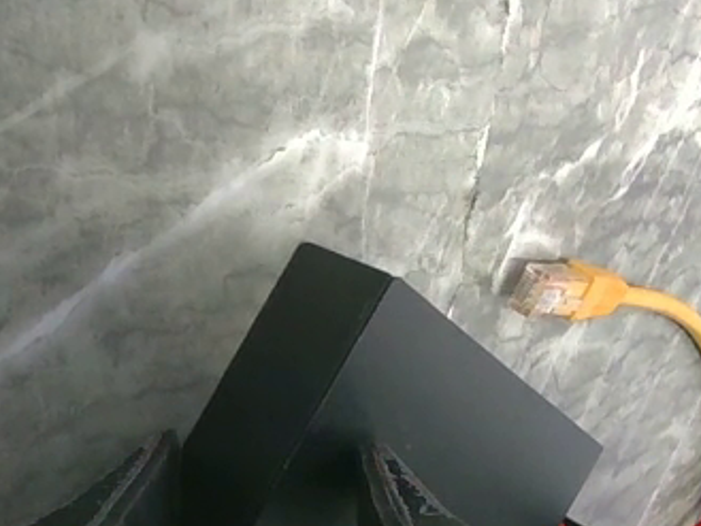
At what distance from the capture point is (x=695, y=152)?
249mm

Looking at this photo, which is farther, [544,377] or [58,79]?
[544,377]

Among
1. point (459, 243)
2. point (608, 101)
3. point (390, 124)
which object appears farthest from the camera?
point (608, 101)

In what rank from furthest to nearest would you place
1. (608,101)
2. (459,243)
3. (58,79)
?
(608,101)
(459,243)
(58,79)

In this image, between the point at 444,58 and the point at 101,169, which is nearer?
the point at 101,169

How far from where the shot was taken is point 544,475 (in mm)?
192

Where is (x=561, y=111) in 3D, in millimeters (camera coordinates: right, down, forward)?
(49, -34, 201)

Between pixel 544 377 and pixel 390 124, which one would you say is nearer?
pixel 390 124

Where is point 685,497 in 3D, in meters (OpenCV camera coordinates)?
(0.129, 0.091, 0.321)

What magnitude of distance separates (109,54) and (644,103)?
149mm

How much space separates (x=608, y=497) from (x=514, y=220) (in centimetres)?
12.7

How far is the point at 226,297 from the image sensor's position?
0.150 metres

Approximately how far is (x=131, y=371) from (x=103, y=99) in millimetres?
45

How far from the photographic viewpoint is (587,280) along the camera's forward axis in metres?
0.209

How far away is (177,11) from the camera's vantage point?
0.428 feet

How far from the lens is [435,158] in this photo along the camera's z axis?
17.7 centimetres

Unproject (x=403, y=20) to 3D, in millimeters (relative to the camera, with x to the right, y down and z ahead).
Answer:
(10, -45, 162)

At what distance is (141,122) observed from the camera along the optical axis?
13.1 cm

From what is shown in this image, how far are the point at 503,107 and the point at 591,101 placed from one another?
0.032 metres

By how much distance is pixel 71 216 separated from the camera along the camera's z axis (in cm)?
12.7

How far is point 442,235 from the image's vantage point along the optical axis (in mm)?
185

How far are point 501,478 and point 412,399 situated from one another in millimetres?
41

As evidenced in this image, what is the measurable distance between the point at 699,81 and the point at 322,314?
14.9 cm
